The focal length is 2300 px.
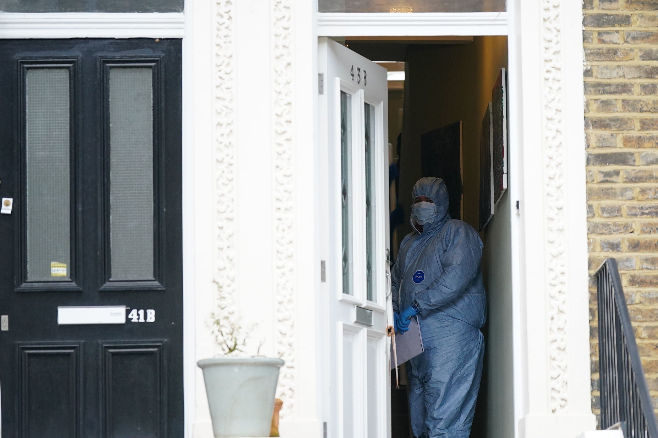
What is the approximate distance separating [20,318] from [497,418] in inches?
130

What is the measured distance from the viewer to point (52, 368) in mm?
11239

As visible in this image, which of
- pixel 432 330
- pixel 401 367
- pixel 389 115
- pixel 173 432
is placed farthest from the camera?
pixel 389 115

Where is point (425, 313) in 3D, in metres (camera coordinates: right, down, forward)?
(0.58, 0.57, 13.84)

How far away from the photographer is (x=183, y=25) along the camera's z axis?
38.1 ft

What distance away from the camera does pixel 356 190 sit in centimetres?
1222

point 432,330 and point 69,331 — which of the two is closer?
point 69,331

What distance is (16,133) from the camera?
1151cm

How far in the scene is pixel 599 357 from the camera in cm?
1075

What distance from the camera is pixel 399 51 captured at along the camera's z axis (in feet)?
62.3

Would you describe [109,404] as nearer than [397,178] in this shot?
Yes

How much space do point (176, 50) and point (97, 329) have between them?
149cm

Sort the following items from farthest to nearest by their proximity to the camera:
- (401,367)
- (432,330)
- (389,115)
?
(389,115)
(401,367)
(432,330)

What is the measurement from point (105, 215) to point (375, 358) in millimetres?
1885

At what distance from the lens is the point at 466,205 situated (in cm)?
1651

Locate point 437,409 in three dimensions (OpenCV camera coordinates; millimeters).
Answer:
(629, 1109, 13372)

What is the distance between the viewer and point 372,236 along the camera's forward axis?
41.3 ft

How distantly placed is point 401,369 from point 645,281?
6.17 m

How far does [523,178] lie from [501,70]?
1.35 meters

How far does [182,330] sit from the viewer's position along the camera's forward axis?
443 inches

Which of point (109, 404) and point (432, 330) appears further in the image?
point (432, 330)

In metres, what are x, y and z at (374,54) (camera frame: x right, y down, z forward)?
(0.38, -1.37, 19.13)

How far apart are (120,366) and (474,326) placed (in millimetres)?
3242
